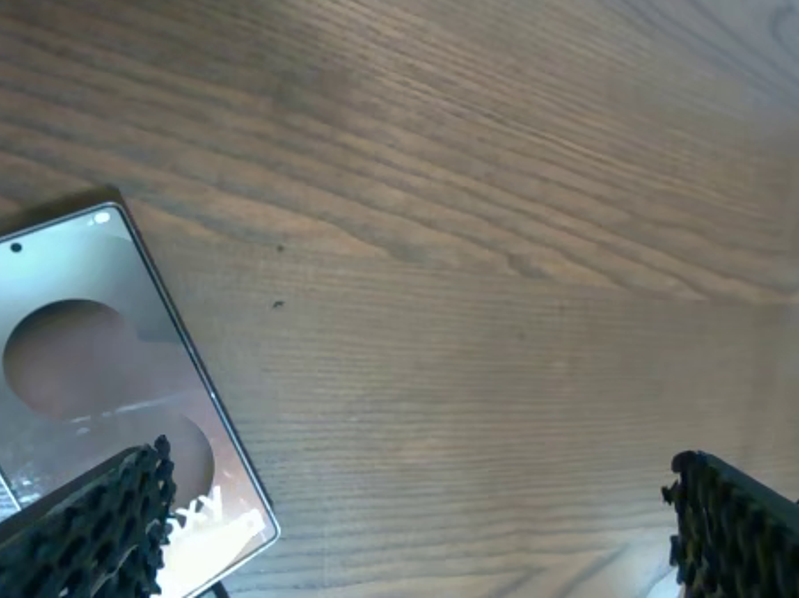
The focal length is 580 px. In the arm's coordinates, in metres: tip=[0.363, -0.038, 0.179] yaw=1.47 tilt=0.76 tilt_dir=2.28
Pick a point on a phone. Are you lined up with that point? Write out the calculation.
Phone: at (38, 311)
Where the gripper would land if lowered vertically: (201, 381)
Gap right in the image ≈ -0.058 m
Gap up in the image ≈ 0.028 m
Image right, in the arm's axes = (cos(yaw), sin(yaw)) = (cos(1.47), sin(1.47)) = (0.101, 0.995)
Image up, in the arm's axes = (-sin(yaw), cos(yaw)) = (-0.995, 0.101)
Move = gap right × image right + gap up × image up = -0.058 × (0.101, 0.995) + 0.028 × (-0.995, 0.101) = (-0.034, -0.055) m
New position = tip + move = (0.363, -0.038) + (-0.034, -0.055) = (0.329, -0.093) m
Distance to move = √((-0.034)² + (-0.055)²) = 0.065 m
Lined up (within 0.02 m)? 0.065 ≥ 0.02, so no
